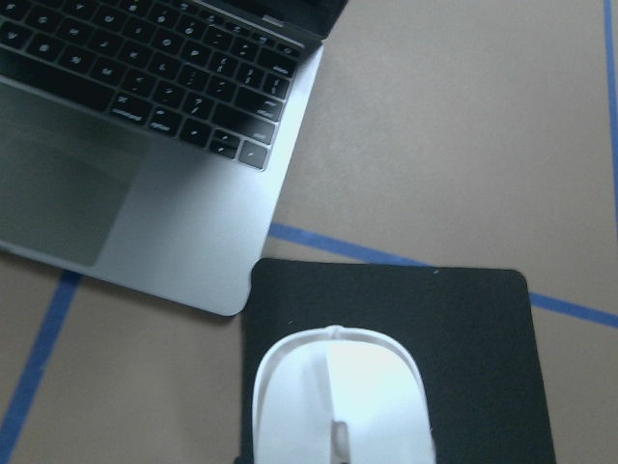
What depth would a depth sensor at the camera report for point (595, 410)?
31.7 centimeters
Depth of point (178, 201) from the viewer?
26.6 centimeters
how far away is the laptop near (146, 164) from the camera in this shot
26.6 centimeters
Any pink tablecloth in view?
nope
